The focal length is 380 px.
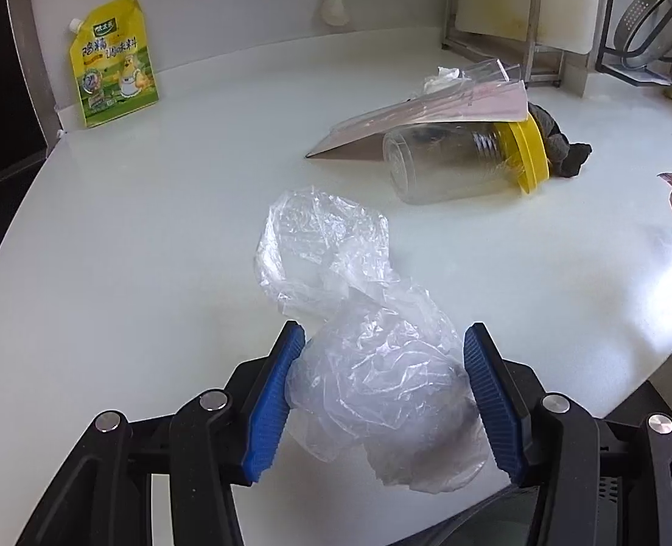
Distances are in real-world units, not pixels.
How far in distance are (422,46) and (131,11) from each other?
48.3 cm

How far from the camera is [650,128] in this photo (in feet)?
1.108

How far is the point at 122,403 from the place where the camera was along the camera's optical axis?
0.168 metres

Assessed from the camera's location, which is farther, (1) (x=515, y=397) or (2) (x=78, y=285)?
(2) (x=78, y=285)

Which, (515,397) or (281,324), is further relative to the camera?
(281,324)

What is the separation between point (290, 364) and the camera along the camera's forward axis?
0.347 ft

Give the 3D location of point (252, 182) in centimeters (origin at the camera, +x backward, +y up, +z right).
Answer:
(-29.1, 7.2, -6.9)

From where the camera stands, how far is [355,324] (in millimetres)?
110

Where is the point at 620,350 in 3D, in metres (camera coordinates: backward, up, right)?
(-0.159, -0.048, 0.154)

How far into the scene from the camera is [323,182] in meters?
0.282

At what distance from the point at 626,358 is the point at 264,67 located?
0.568 meters

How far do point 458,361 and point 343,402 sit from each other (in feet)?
0.119

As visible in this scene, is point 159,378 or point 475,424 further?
point 159,378

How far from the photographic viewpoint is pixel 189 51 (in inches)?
17.86

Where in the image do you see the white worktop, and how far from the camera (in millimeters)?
[142, 255], 242 millimeters

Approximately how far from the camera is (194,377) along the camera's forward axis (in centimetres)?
17.8

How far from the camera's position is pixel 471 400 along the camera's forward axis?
0.313ft

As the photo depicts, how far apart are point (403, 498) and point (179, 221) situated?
9.27 inches

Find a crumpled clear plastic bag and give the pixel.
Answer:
[367, 346]
